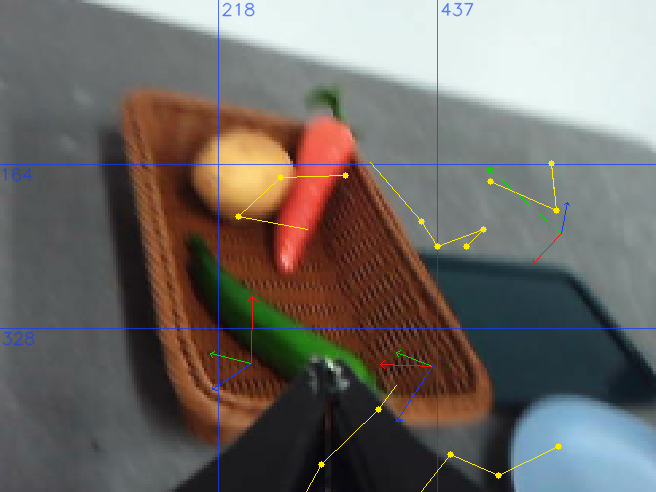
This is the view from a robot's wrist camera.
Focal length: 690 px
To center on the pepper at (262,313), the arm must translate left.
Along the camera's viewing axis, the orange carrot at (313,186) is 51.6 cm out.
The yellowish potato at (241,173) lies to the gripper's left.
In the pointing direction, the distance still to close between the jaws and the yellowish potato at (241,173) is 34.4 cm.
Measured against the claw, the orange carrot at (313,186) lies left.
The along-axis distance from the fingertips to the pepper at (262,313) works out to 25.7 cm.
